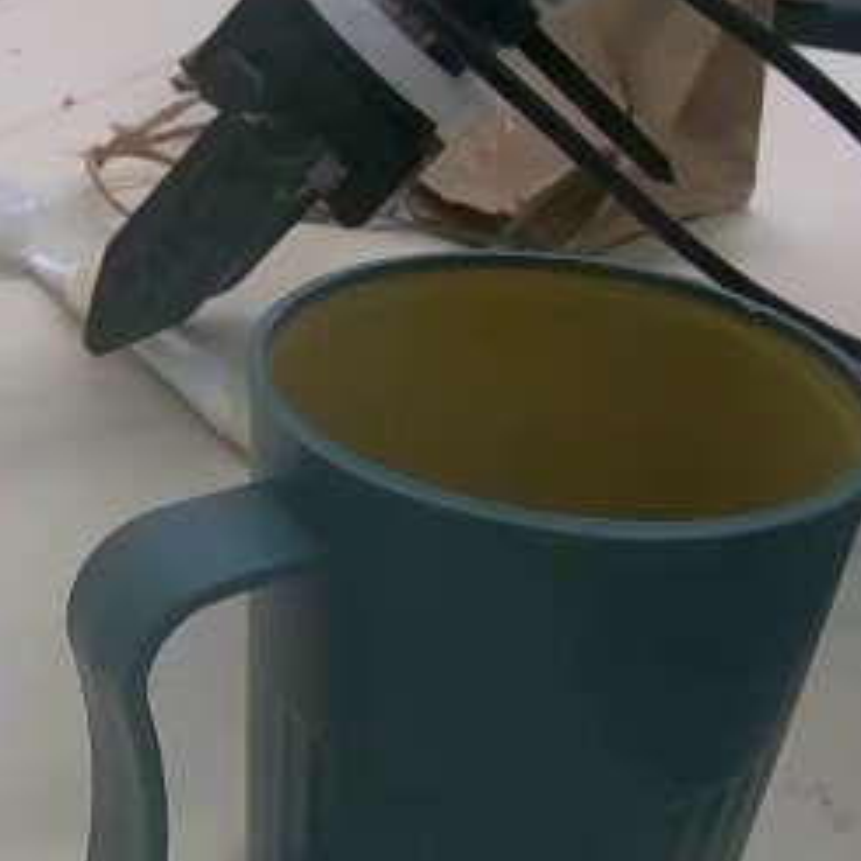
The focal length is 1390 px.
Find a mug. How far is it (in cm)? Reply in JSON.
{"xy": [558, 659], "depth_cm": 15.4}
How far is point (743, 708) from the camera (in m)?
0.167
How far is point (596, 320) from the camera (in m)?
0.209
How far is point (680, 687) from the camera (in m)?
0.159
